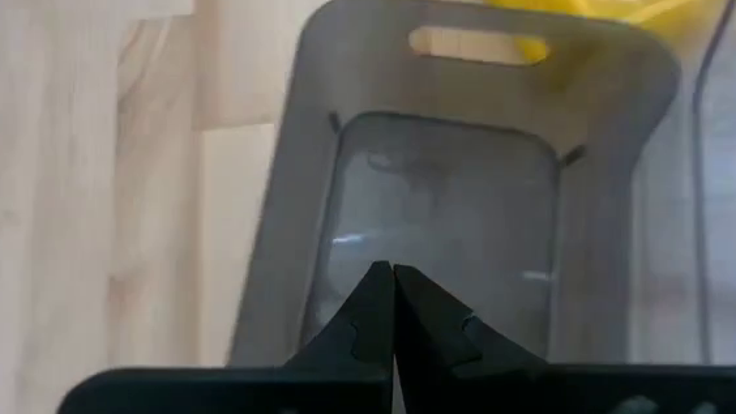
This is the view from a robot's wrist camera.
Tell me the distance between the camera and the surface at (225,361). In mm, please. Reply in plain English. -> 206 millimeters, roughly.
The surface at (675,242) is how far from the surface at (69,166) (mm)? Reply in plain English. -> The distance is about 326 millimeters.
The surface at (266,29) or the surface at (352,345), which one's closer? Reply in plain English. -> The surface at (352,345).
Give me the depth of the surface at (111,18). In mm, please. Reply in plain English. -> About 253 millimeters.
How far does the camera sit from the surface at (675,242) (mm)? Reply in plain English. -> That's 218 millimeters.
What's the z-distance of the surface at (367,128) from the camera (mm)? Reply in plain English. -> The camera is 234 millimeters from the surface at (367,128).
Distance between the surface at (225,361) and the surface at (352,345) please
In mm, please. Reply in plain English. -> Somewhere around 167 millimeters.
